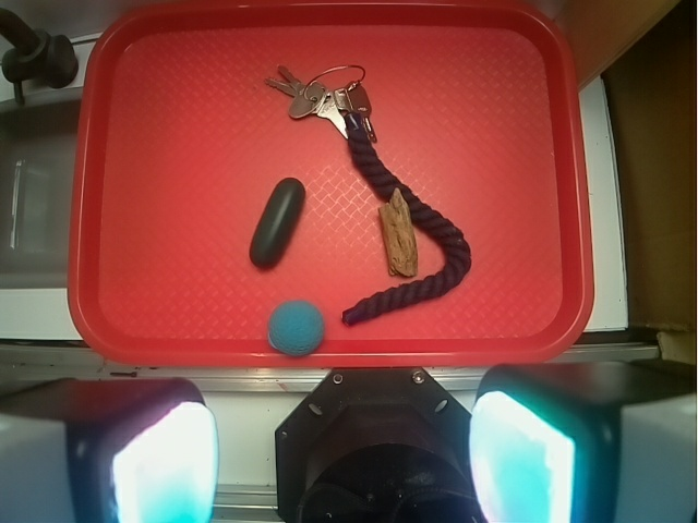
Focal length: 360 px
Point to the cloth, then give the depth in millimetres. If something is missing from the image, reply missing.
missing
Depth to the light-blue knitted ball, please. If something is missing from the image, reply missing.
257 millimeters
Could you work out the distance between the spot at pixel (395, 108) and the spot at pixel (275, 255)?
155 millimeters
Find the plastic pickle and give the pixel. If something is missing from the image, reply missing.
(278, 223)
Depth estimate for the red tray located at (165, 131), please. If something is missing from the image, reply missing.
293 millimeters
